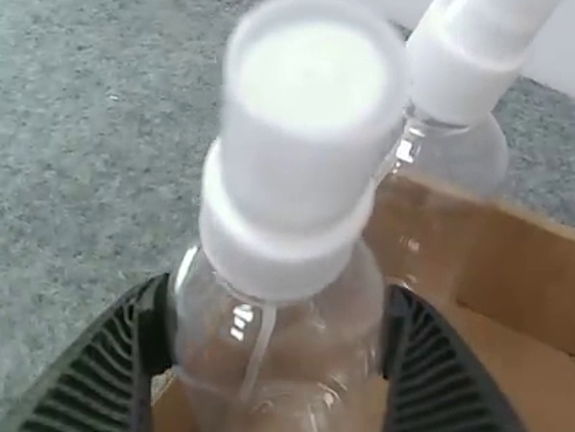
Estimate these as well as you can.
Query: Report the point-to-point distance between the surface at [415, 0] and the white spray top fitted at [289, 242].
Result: Approximately 0.337 meters
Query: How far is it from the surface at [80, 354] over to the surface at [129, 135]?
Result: Approximately 0.186 meters
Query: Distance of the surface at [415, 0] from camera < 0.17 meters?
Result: No
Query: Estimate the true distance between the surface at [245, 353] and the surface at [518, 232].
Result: Approximately 0.131 meters
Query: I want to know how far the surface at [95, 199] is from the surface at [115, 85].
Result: Approximately 0.069 meters
